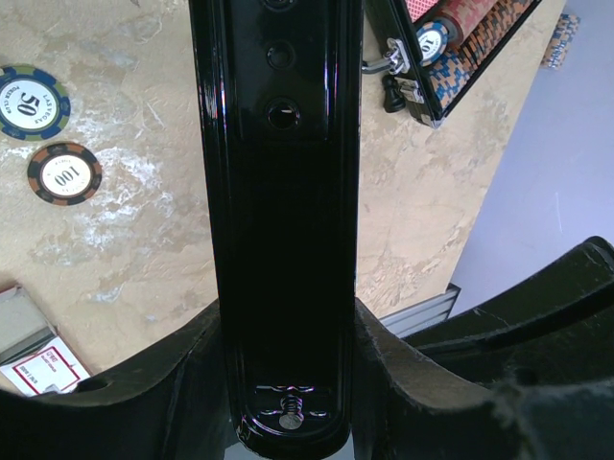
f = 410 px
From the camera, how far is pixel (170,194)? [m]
0.305 meters
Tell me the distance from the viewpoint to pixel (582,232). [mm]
579 millimeters
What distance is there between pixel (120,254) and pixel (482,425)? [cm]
30.7 centimeters
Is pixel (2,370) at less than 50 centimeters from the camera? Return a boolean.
true
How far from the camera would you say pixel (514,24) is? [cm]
41.3 centimeters
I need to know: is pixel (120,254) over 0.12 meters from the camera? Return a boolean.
true
